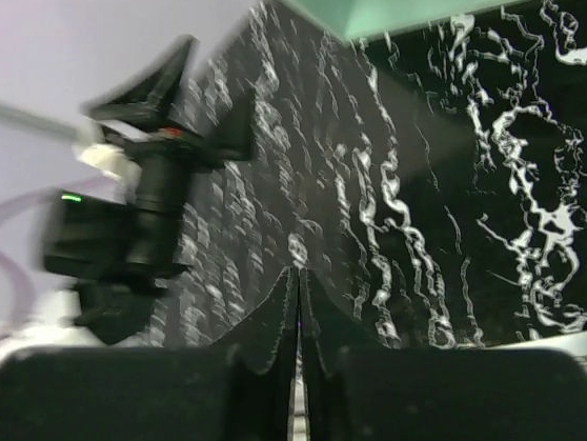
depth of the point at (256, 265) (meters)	0.650
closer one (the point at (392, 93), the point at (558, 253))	point at (558, 253)
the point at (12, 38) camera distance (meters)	0.810
